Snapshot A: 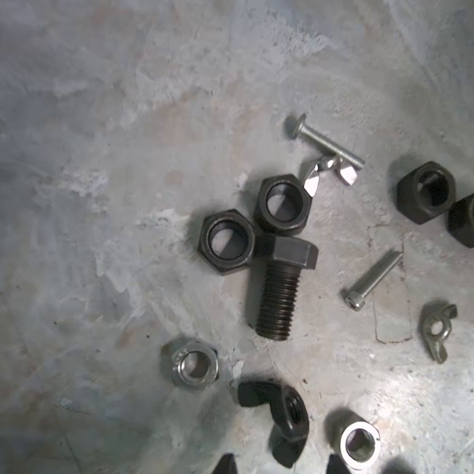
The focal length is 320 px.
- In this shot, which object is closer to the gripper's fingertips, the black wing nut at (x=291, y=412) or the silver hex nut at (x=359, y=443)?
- The black wing nut
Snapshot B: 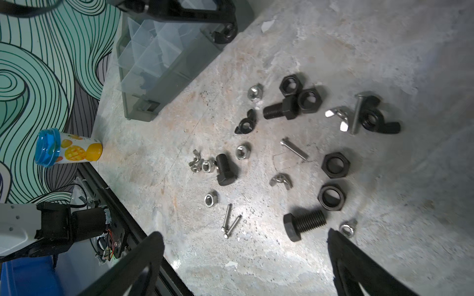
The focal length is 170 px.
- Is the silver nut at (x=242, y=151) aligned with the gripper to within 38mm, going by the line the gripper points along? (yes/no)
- Yes
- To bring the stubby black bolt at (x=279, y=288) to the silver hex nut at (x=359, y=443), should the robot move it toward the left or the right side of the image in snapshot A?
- Right
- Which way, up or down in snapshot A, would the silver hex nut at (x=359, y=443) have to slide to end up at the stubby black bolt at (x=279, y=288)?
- Up
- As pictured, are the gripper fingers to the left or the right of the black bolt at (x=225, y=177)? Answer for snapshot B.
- Right
